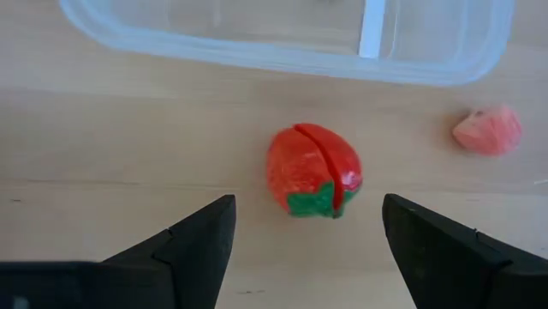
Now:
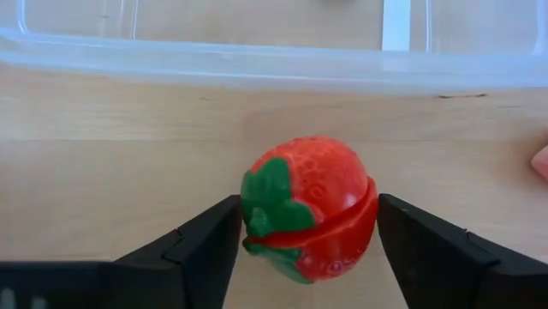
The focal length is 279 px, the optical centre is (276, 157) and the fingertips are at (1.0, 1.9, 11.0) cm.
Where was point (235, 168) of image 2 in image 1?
[242, 125]
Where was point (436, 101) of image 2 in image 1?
[393, 86]
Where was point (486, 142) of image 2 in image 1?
[424, 116]
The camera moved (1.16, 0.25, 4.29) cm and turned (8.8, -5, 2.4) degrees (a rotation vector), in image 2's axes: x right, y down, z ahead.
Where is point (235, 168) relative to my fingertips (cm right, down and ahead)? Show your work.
Match in image 1: (242, 125)
Lens distortion: small
Without the rotation = (242, 125) rotated by (-8.8, 5, -2.4) degrees = (266, 169)
Shift in x = 266 − 235 = 31 px
Pixels from centre = 266 − 276 = -10 px
Depth = (focal length × move right − pixels from centre × move ahead) / shift = (279 × 1.16 − (-10) × 4.29) / 31 = (323.64 − (-42.9)) / 31 = 366.54 / 31 = 11.8 cm
Right of the camera = (x − centre x) × depth / focal length = (235 − 276) × 11.8 / 279 = -1.7 cm
Down from the camera = (y − centre y) × depth / focal length = (168 − 157) × 11.8 / 279 = 0.5 cm
From the fingertips = (right, down, depth) − fingertips = (-1.7, 0.5, 11.8) − (1.0, 1.9, 11.0) = (-2.7, -1.4, 0.8) cm
Is that point where the fingertips would close? maybe
